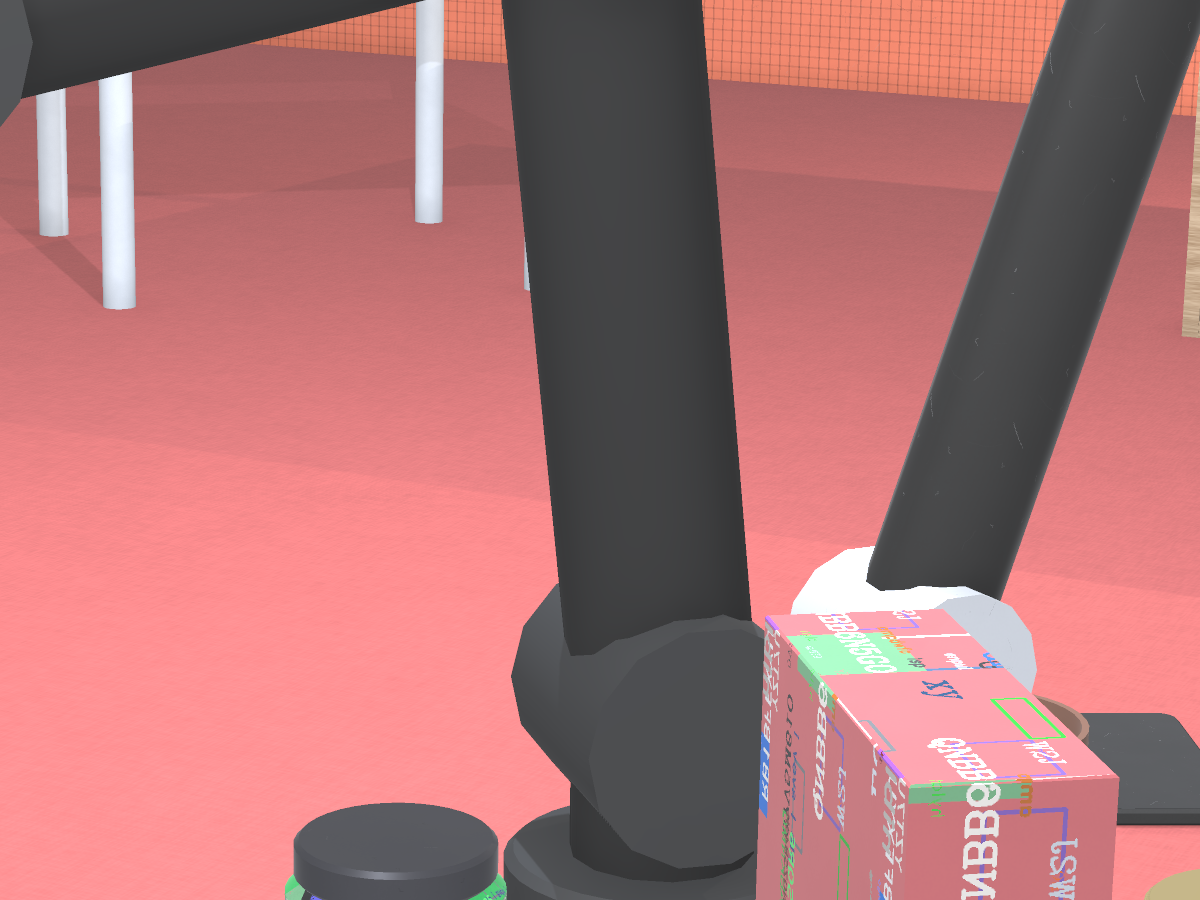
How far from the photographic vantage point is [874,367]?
2.43m

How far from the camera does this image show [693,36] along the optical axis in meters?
1.18

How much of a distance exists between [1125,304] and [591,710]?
1586mm

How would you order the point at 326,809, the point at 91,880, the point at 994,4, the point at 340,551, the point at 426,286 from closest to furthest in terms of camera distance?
the point at 91,880 < the point at 326,809 < the point at 340,551 < the point at 426,286 < the point at 994,4

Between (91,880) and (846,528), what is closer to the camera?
(91,880)

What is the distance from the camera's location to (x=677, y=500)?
1.21 meters

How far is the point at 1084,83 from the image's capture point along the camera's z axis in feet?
3.46

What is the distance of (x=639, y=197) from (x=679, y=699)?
203 millimetres

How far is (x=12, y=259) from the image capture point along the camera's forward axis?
9.259 ft

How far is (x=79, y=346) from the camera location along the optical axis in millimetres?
2445

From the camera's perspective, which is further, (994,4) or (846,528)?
(994,4)

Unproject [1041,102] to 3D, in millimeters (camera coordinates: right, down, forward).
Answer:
(156, -123, 1068)

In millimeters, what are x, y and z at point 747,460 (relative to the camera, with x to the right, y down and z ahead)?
(103, 7, 2114)

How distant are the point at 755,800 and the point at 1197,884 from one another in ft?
0.74

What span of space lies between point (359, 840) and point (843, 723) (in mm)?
275

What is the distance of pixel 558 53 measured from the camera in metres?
1.17

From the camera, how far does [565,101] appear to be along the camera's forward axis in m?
1.17

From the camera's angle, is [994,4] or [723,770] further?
[994,4]

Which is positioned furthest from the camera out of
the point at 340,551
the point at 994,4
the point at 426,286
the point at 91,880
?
the point at 994,4

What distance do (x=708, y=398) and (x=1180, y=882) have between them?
27.7 cm

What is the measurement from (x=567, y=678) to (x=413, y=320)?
1.35 m

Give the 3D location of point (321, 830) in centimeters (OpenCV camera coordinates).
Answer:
(-10.2, 13.9, 110.7)

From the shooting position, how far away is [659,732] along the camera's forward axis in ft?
3.99
